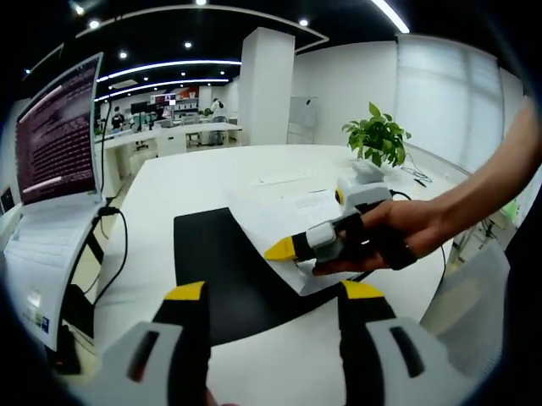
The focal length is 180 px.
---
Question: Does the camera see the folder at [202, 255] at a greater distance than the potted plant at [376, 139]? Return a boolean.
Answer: False

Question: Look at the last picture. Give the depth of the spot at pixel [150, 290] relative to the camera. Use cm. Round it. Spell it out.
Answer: Twenty-two centimetres.

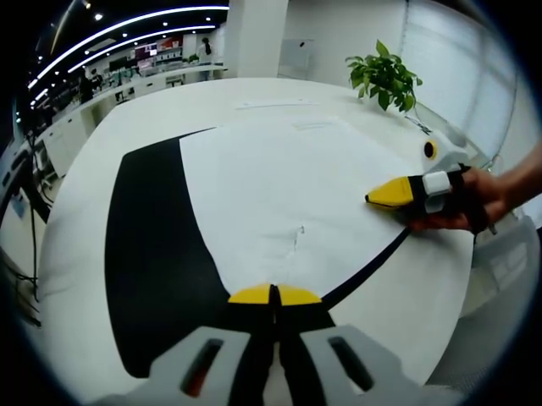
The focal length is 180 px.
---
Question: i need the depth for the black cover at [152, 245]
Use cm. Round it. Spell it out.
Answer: Thirteen centimetres.

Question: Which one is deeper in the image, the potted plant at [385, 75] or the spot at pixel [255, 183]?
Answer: The potted plant at [385, 75].

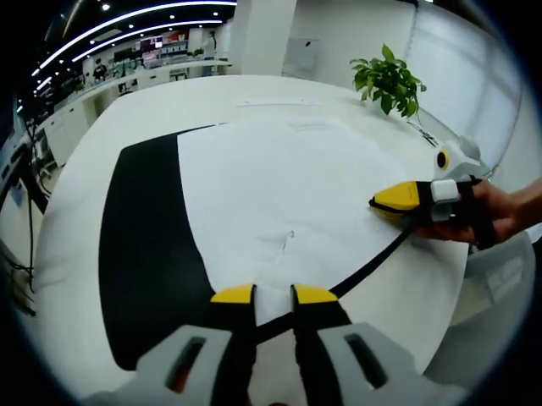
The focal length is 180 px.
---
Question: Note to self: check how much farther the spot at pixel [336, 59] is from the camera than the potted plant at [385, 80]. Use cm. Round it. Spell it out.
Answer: One hundred fifty-one centimetres.

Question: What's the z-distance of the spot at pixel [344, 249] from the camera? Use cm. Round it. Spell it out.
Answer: Fifteen centimetres.

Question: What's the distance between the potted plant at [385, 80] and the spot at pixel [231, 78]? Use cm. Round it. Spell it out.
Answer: Seventy-three centimetres.

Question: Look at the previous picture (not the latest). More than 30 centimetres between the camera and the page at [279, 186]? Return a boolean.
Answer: False

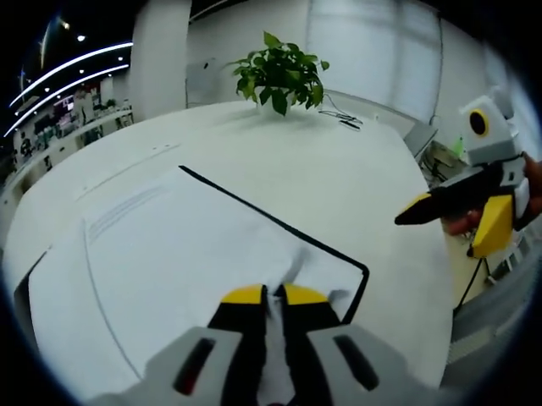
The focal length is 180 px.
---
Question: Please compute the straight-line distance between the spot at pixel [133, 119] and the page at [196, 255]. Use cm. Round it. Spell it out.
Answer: Three hundred twenty-one centimetres.

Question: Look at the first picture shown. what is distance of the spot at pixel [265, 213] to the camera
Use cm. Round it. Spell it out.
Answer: Forty-three centimetres.

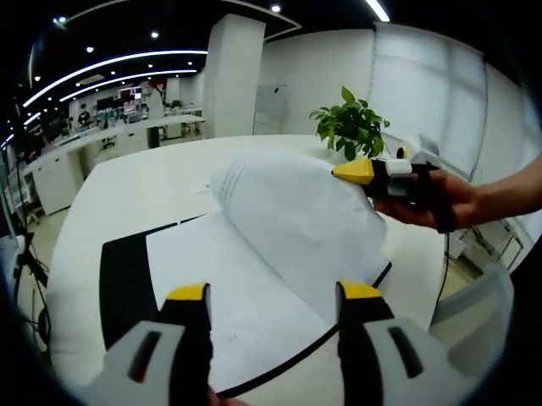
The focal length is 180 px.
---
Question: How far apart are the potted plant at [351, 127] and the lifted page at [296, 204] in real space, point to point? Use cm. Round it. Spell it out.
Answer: Seventy centimetres.

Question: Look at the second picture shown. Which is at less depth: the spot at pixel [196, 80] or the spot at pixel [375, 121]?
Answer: The spot at pixel [375, 121].

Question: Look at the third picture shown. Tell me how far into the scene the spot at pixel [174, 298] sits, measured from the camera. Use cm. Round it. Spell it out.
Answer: Eleven centimetres.

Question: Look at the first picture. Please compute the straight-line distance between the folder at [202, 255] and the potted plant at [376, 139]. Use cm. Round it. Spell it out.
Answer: Ninety-four centimetres.

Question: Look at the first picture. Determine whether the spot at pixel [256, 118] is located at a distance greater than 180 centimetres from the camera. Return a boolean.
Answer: True

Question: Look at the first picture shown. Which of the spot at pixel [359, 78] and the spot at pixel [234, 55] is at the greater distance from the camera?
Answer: The spot at pixel [234, 55].

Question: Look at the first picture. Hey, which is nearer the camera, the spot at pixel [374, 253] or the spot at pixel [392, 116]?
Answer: The spot at pixel [374, 253].

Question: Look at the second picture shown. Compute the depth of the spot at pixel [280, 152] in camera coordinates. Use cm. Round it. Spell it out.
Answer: Twenty-five centimetres.

